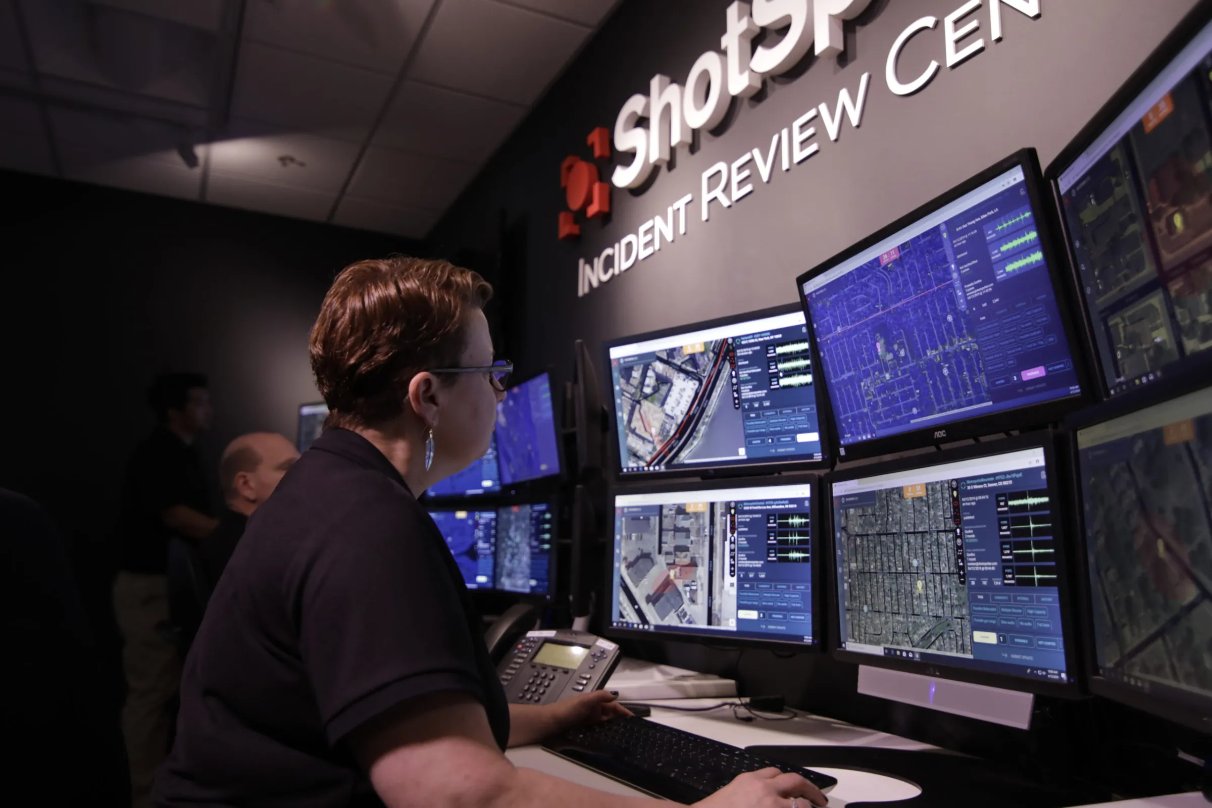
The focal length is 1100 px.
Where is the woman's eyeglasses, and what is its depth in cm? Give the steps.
Pixel: (490, 371)
Opposite edges: (427, 371), (512, 373)
Apparent span = √((512 − 427)² + (373 − 371)²) = 85 px
Real span ≈ 12.6 cm
Depth = focal length × real span / apparent span = 1100 × 12.6 / 85 = 163.1 cm
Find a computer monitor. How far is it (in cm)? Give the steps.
Pixel: (947, 319)
Opposite edges: (840, 452), (1049, 200)
Apparent span = √((1049 − 840)² + (452 − 200)²) = 327 px
Real span ≈ 49.2 cm
Depth = focal length × real span / apparent span = 1100 × 49.2 / 327 = 165.5 cm
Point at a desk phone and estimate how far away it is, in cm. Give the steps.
Pixel: (556, 665)
Opposite edges: (501, 677), (621, 653)
Apparent span = √((621 − 501)² + (677 − 653)²) = 122 px
Real span ≈ 23.1 cm
Depth = focal length × real span / apparent span = 1100 × 23.1 / 122 = 208.3 cm
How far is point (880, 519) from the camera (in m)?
1.748
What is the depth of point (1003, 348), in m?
1.574
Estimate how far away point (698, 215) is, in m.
2.871
